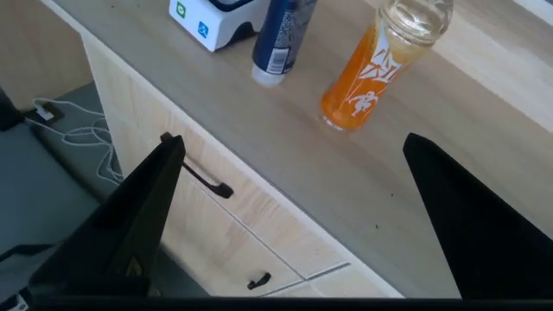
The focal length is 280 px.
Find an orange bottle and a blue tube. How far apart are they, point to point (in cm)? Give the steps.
Orange bottle: pixel (409, 25), depth ~ 24.7 cm
Blue tube: pixel (290, 12), depth ~ 29.5 cm
Offset across the image ~ 10.8 cm
Depth offset = 29.5 - 24.7 = 4.8 cm
Distance = sqrt(offset across the image**2 + depth offset**2) = sqrt(10.8**2 + 4.8**2) = 11.8 cm
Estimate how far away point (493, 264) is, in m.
0.077
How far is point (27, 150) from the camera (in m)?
1.206
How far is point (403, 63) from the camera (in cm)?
27.0
